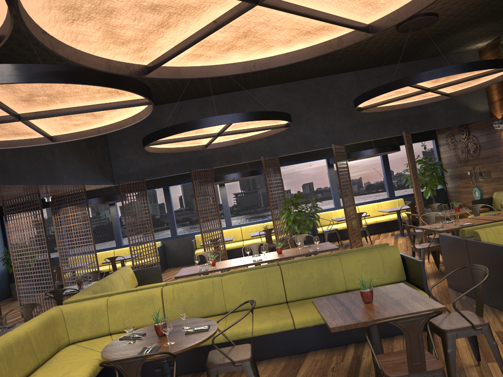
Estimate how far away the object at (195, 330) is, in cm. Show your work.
Edges: (184, 332), (209, 328)
Real size ≈ 22.1 cm
Size in the image = √((209 - 184)² + (332 - 328)²) = 25 px
Focal length ≈ 440 px
Distance from the camera = focal length · real size / size in the image = 440 · 22.1 / 25 = 389.0 cm
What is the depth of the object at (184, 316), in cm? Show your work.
Edges: (181, 304), (185, 329)
Real size ≈ 23.0 cm
Size in the image = √((185 - 181)² + (329 - 304)²) = 25 px
Distance from the camera = focal length · real size / size in the image = 440 · 23.0 / 25 = 404.8 cm
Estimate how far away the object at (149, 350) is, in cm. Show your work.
Edges: (139, 351), (160, 347)
Real size ≈ 17.2 cm
Size in the image = √((160 - 139)² + (351 - 347)²) = 21 px
Distance from the camera = focal length · real size / size in the image = 440 · 17.2 / 21 = 360.4 cm
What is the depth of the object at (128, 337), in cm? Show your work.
Edges: (119, 339), (145, 333)
Real size ≈ 25.0 cm
Size in the image = √((145 - 119)² + (339 - 333)²) = 27 px
Distance from the camera = focal length · real size / size in the image = 440 · 25.0 / 27 = 407.4 cm
